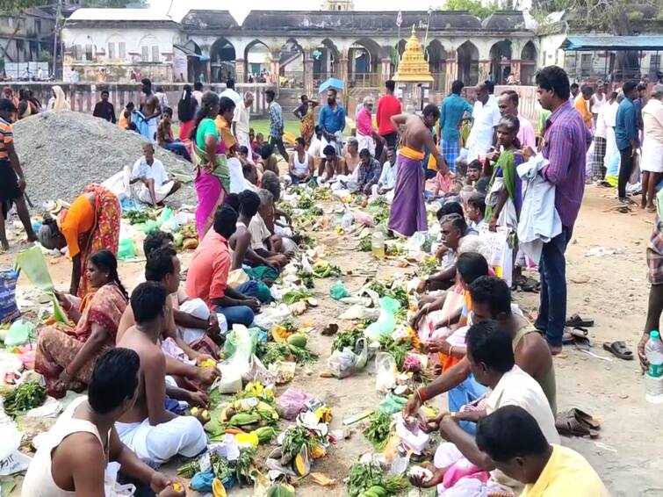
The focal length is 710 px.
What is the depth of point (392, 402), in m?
4.645
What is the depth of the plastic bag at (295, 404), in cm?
467.6
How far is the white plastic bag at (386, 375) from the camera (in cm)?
511.3
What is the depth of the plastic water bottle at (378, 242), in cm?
853.9
